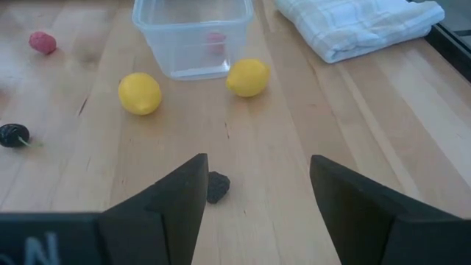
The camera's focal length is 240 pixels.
**Question:** What about the dark cherry, within 450 mm of the jaw tips?
**Answer:** Yep.

